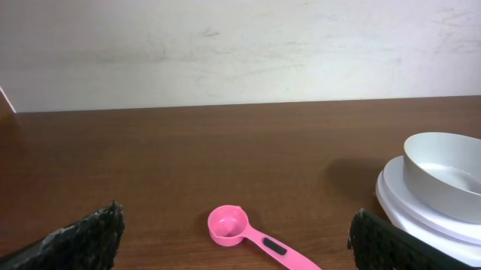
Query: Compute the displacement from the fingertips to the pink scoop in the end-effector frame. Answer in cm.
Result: Left 1.1 centimeters, down 15.7 centimeters, forward 14.2 centimeters.
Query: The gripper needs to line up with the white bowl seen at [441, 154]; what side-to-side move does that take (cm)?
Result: Right 26.0 centimeters.
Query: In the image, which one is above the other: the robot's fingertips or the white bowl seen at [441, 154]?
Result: The white bowl seen at [441, 154].
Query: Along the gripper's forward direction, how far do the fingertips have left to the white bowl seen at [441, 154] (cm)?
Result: Roughly 20.0 centimeters.
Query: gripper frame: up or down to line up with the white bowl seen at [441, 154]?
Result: Down.
